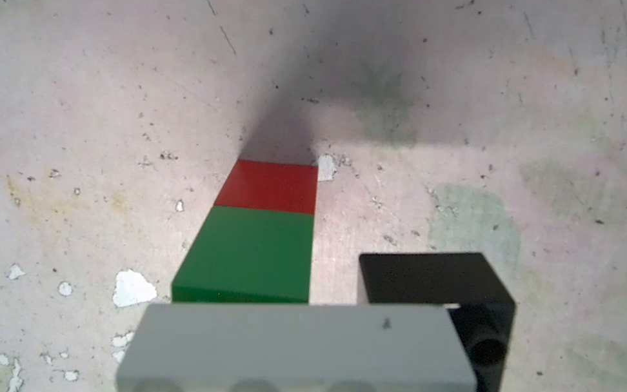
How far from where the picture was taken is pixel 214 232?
12.3 centimetres

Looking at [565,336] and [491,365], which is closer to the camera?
[491,365]

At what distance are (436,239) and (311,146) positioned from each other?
61 mm

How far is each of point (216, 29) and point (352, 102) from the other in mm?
55

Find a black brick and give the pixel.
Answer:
(429, 279)

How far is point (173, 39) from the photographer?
0.15 metres

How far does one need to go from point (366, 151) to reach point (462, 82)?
1.60 inches

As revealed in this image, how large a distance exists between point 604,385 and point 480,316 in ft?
0.50

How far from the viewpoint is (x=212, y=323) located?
0.251 feet

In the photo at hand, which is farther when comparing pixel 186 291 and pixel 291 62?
pixel 291 62

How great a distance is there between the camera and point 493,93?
157mm

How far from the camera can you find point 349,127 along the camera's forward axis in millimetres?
163

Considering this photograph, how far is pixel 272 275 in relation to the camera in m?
0.11

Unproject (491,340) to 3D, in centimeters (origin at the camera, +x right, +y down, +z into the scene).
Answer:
(3.7, 2.8, 9.7)

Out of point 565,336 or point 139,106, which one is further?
point 565,336

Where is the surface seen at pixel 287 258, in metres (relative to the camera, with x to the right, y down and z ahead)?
(-0.007, 0.015, 0.117)

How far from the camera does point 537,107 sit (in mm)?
159

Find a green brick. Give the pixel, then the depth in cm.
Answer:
(248,252), 11.7 cm

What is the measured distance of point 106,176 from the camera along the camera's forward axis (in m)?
0.17
